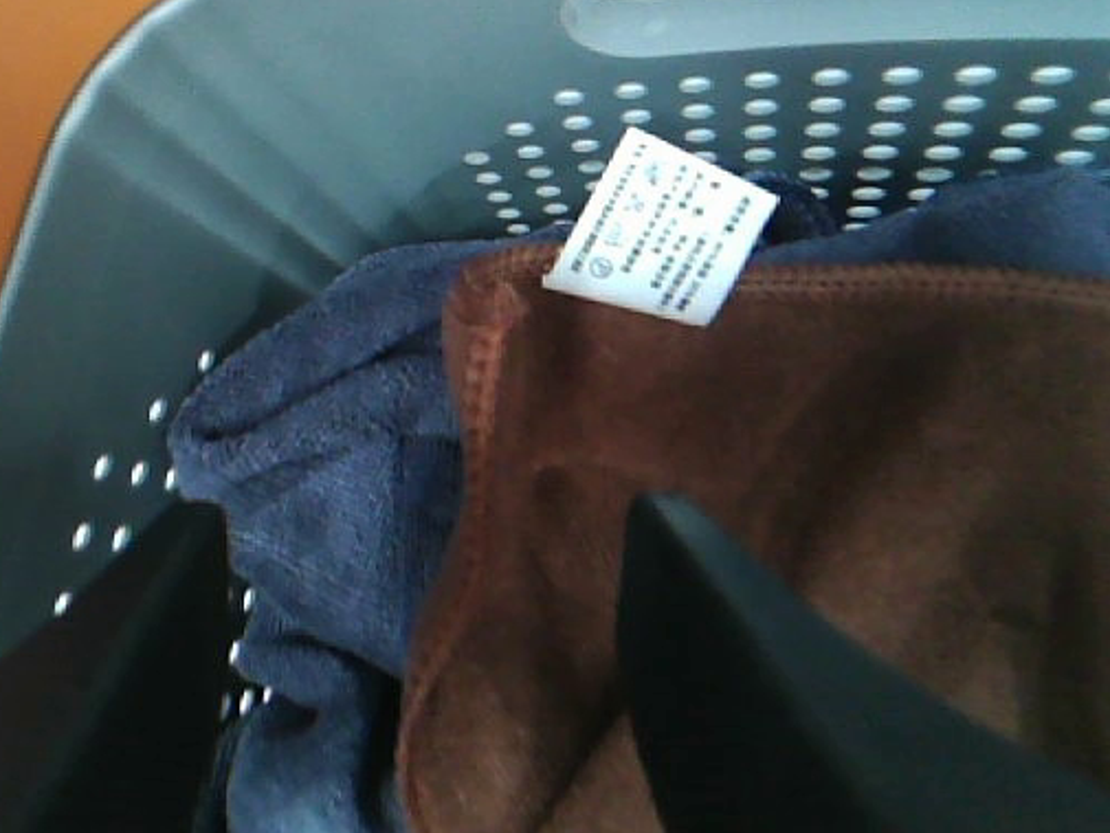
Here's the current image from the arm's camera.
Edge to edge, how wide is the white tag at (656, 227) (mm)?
28 mm
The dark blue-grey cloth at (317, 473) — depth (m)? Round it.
0.19 m
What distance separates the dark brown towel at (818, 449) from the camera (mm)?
178 mm
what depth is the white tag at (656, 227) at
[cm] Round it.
18 cm
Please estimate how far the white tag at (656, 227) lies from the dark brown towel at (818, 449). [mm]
45 mm
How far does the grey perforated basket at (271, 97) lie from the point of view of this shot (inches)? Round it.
7 in
